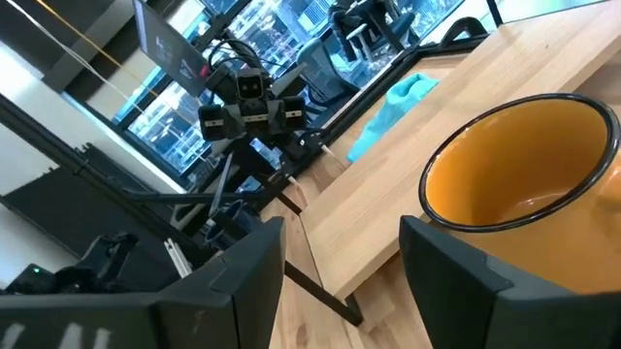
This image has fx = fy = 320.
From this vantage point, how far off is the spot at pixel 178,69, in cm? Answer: 127.9 centimeters.
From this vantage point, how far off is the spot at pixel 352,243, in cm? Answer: 32.4 centimeters.
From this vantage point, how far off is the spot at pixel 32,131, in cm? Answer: 62.6 centimeters.
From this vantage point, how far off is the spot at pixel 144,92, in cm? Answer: 341.4 centimeters.
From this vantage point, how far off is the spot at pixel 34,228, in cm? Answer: 266.3 centimeters.
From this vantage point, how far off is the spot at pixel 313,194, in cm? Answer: 62.0 centimeters.
